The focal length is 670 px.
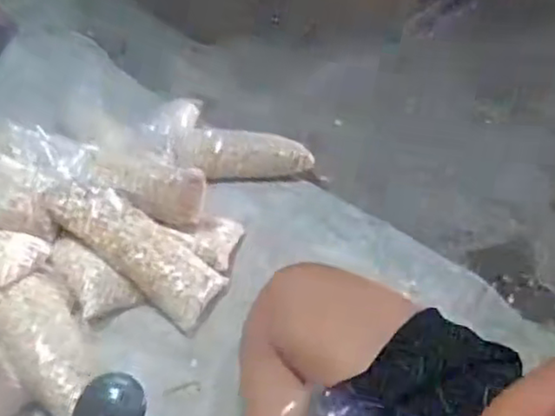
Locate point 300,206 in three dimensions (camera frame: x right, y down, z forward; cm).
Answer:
(3.4, -0.3, 100.6)

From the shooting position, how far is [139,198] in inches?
34.60

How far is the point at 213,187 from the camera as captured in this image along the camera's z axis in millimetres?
1022

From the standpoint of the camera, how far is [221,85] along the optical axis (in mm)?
1337

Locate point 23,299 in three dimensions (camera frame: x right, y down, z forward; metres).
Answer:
(-0.270, 0.096, 0.715)

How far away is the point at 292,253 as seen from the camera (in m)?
0.957

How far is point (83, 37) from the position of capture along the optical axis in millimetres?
1323

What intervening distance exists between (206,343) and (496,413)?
394 millimetres

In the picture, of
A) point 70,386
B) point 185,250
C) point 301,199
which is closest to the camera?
point 70,386

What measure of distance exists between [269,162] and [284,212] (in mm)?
102

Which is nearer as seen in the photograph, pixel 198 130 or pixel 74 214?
pixel 74 214

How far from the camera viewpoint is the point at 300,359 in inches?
23.10

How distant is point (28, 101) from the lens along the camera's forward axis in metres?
1.279

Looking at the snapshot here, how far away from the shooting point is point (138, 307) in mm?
826

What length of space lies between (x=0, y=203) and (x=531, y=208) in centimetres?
76.9

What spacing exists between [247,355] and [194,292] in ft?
0.755

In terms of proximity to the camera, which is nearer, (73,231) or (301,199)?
(73,231)

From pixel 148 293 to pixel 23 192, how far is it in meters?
0.203

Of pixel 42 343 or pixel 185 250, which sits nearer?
pixel 42 343

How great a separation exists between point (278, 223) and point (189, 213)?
0.146 m

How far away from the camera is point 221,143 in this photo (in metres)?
1.059

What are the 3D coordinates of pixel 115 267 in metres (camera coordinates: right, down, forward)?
(-0.199, 0.074, 0.829)

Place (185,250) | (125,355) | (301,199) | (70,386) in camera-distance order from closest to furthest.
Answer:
(70,386) → (125,355) → (185,250) → (301,199)
